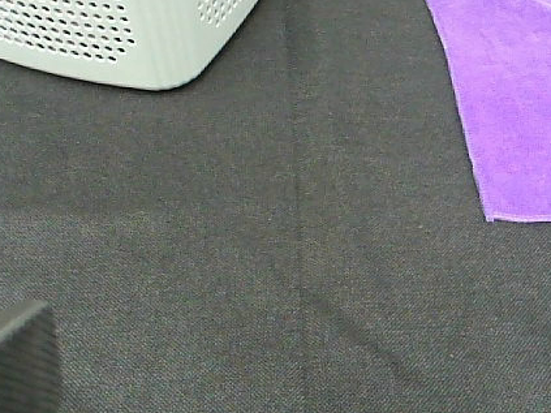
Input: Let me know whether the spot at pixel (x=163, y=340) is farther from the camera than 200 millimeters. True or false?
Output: True.
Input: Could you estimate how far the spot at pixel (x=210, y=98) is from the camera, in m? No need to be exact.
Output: 0.54 meters.
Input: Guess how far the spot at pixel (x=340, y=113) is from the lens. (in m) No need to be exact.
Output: 0.52 meters.
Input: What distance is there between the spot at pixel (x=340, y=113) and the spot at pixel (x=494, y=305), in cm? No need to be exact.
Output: 20 centimeters.
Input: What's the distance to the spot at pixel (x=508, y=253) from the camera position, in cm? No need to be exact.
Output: 43 centimeters.
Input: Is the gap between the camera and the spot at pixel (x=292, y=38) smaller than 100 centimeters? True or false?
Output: True.
